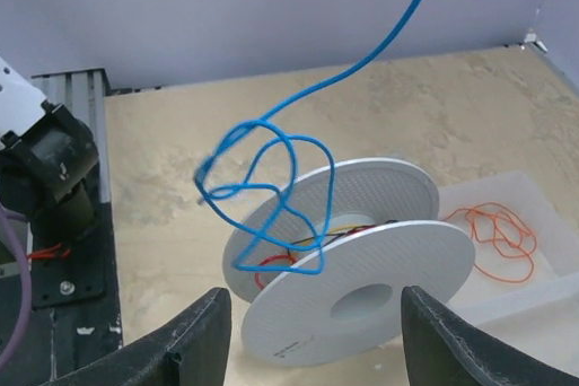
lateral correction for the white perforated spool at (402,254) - Right.
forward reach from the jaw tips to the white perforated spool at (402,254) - 132 millimetres.
